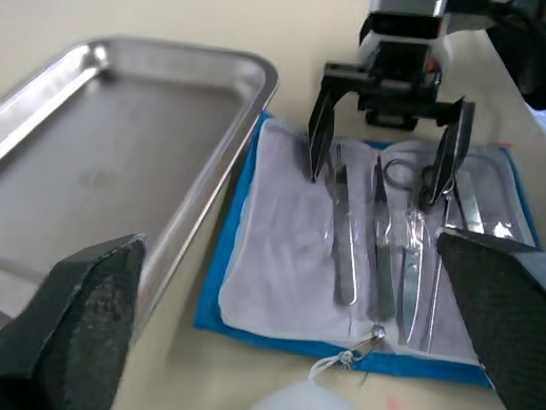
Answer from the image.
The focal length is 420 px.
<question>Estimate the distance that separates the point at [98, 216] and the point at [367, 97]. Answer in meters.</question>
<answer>0.198 meters.</answer>
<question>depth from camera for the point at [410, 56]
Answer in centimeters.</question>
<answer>26.9 centimeters.</answer>
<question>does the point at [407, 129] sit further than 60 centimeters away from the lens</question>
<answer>No.</answer>
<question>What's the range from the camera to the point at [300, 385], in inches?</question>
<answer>7.2 inches.</answer>
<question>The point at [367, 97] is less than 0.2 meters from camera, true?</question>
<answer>No.</answer>
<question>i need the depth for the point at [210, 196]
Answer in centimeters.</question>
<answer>25.4 centimeters.</answer>
